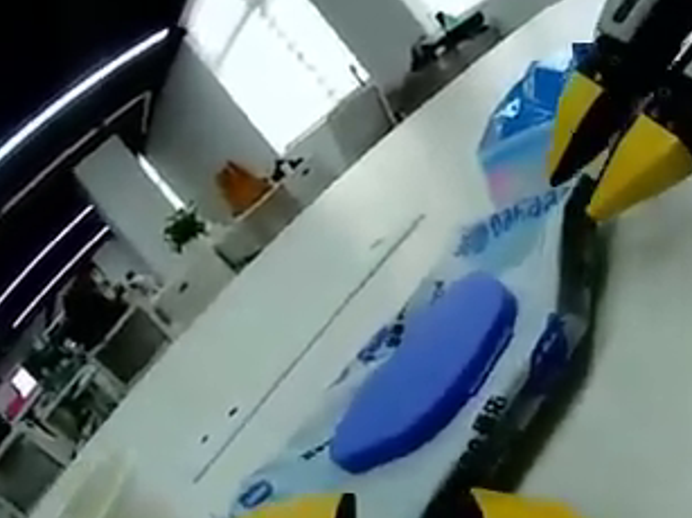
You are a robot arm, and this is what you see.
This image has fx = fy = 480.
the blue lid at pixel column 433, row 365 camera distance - 18.3 centimeters.
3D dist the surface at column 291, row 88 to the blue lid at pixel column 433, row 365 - 413.6 centimeters.
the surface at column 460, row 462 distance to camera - 13.5 centimeters.
